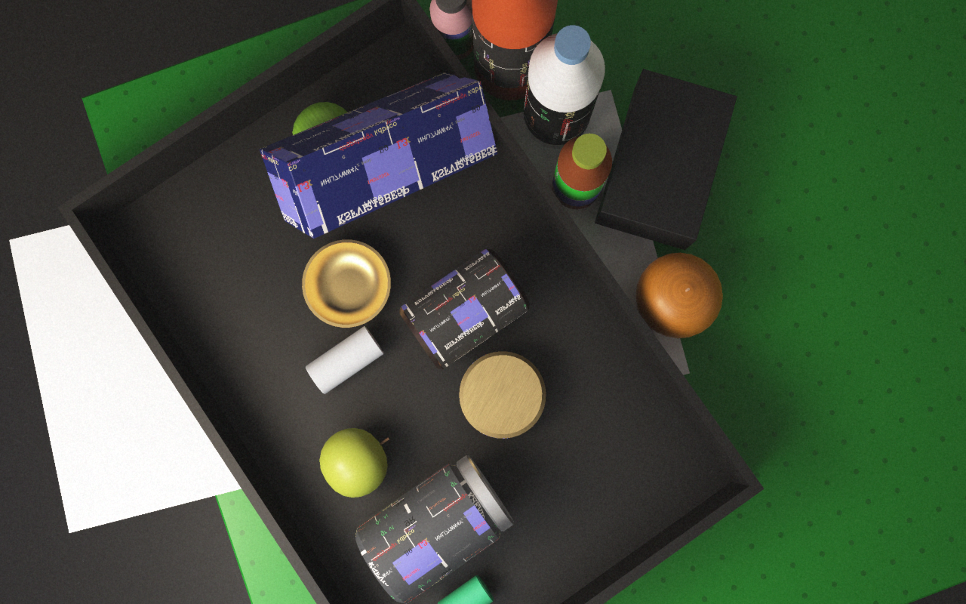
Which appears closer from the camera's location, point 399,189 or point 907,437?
point 399,189

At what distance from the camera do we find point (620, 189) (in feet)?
3.33

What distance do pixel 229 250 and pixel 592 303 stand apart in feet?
1.23

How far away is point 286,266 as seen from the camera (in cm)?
106.5

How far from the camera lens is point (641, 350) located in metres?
1.04

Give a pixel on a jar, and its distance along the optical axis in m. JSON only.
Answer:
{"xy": [432, 530], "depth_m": 0.949}

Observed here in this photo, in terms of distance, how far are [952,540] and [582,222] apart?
19.11 inches

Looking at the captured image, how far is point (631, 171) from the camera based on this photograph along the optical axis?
3.336 feet

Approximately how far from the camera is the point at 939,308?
1.06 m

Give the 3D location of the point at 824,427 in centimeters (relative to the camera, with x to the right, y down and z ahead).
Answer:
(34.4, 12.7, 105.0)

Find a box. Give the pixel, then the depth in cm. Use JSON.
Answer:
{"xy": [379, 152], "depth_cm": 95.6}

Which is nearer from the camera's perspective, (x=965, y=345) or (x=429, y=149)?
(x=429, y=149)

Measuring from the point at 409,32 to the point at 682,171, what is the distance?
0.32 metres

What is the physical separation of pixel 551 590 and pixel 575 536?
5.7cm

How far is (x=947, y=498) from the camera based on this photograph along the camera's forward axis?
40.98 inches

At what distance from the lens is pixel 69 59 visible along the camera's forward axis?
1.76 m

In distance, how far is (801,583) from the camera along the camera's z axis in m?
1.03

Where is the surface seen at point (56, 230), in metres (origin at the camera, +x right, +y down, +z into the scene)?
(-0.440, -0.074, 1.074)
